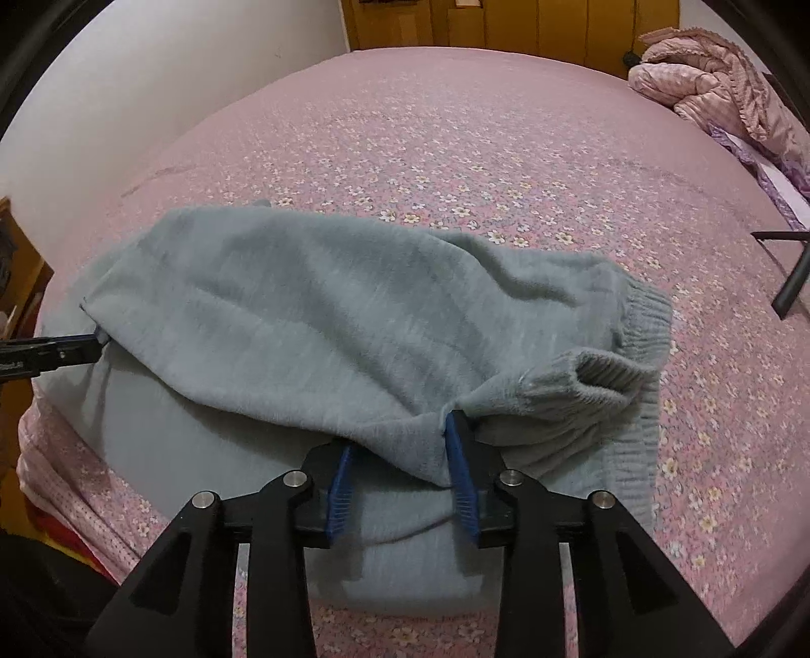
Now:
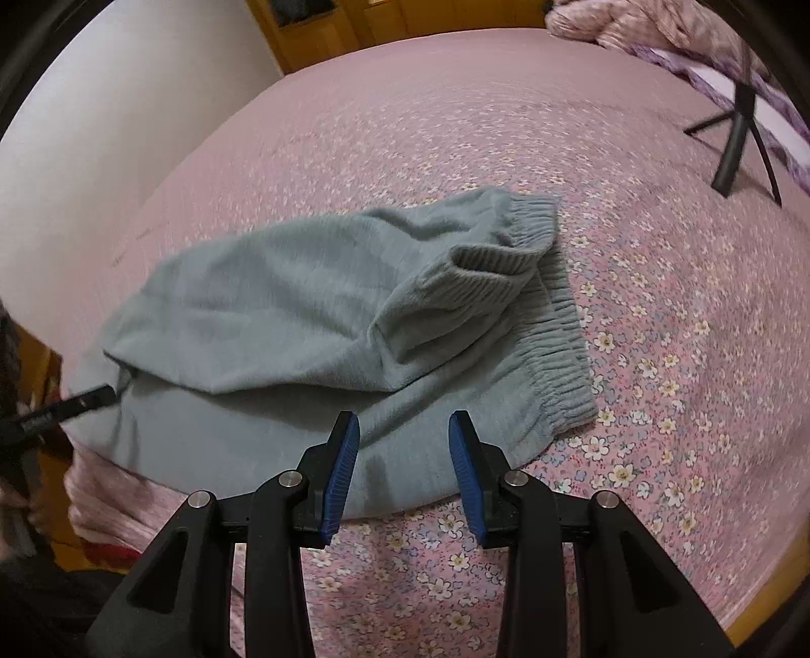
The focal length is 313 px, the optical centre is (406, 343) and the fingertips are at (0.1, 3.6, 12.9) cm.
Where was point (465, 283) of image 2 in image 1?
[582, 402]
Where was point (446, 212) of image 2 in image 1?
[550, 272]
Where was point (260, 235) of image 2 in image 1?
[304, 223]
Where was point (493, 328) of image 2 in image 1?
[579, 439]
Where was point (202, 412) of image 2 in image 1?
[179, 419]
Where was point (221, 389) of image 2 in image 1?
[213, 404]
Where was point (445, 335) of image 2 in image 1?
[533, 444]
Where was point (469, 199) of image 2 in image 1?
[578, 265]
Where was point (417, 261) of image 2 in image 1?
[510, 333]
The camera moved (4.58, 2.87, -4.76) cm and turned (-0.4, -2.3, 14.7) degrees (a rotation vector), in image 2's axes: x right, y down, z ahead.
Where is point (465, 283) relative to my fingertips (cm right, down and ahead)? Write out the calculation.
Match in image 1: (582, 402)
Lens distortion: too large to triangulate
Depth by eye ~ 14.1 cm
Right of the camera = (x - centre x) * depth / focal length = (465 - 406) * 14.1 / 313 = 2.7 cm
Down from the camera = (y - centre y) * depth / focal length = (283 - 343) * 14.1 / 313 = -2.7 cm
From the fingertips = (right, down, depth) - fingertips = (2.7, -2.7, 14.1) - (0.1, 3.6, 12.9) = (2.6, -6.3, 1.2) cm
Would closing now pinch that exact spot? no
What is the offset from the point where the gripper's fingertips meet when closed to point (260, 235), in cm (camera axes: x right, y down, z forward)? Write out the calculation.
Match in image 1: (304, 223)
Lens distortion: too large to triangulate
Depth by eye ~ 21.7 cm
Right of the camera ~ -11.5 cm
Down from the camera ~ -8.6 cm
From the fingertips = (right, down, depth) - fingertips = (-11.5, -8.6, 21.7) - (0.1, 3.6, 12.9) = (-11.6, -12.2, 8.8) cm
Would closing now pinch that exact spot? no
